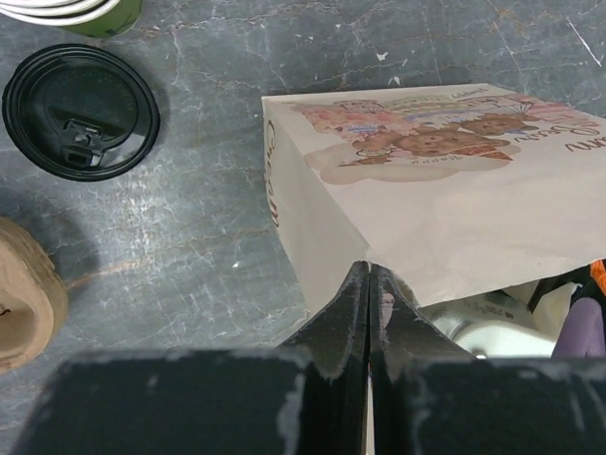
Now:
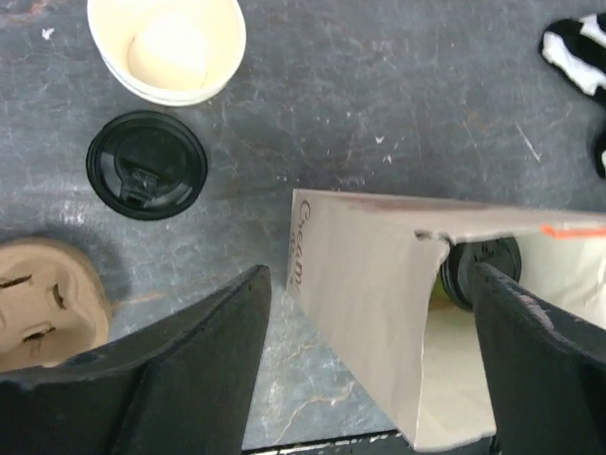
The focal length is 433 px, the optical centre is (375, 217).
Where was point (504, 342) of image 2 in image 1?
on the gripper
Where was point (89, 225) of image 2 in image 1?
[36, 190]
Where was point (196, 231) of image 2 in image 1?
[164, 189]
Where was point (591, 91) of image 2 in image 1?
out of view
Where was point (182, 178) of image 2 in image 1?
[133, 125]
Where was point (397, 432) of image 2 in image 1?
hidden
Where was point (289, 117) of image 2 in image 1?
[260, 37]
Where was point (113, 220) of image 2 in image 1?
[61, 182]
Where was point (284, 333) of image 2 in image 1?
[285, 298]
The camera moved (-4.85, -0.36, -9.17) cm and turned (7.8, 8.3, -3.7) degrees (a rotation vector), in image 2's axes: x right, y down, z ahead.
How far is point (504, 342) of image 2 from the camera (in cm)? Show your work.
Match in image 1: it moves with the camera, so can't triangulate
Estimated depth ≈ 10.8 cm
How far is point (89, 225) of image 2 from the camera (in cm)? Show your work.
Match in image 1: (36, 190)
Lens distortion: small
Without the rotation = (36, 190) rotated by (-7.8, -8.3, 3.7) degrees = (-77, 222)
Parallax in x = -77 - 89 = -166 px
Pixels from centre = -77 - 375 = -452 px
Depth = (focal length * move right - pixels from centre * move ahead) / parallax = (433 * (-4.85) - (-452) * (-9.17)) / (-166) = (-2100.05 - 4144.84) / (-166) = -6244.89 / (-166) = 37.6 cm
